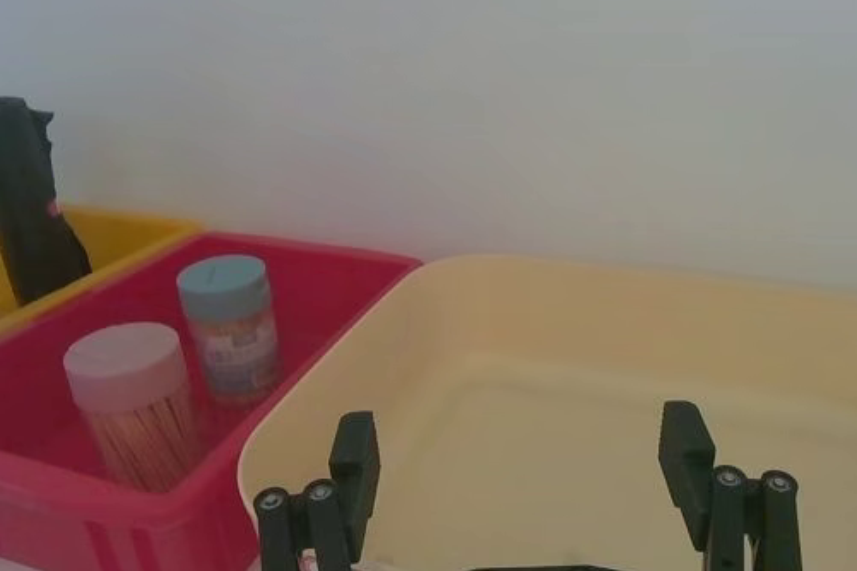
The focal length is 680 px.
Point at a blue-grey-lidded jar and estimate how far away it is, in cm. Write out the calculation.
Position in the image: (224, 293)
Edges: (216, 256), (249, 402)
Size in the image = sqrt((249 - 216)^2 + (402 - 256)^2) = 150 px
True size: about 8.8 cm
Depth = focal length * true size / size in the image = 680 * 8.8 / 150 = 39.9 cm
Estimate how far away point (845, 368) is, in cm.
38.2
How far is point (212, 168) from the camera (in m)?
0.508
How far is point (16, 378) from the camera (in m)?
0.347
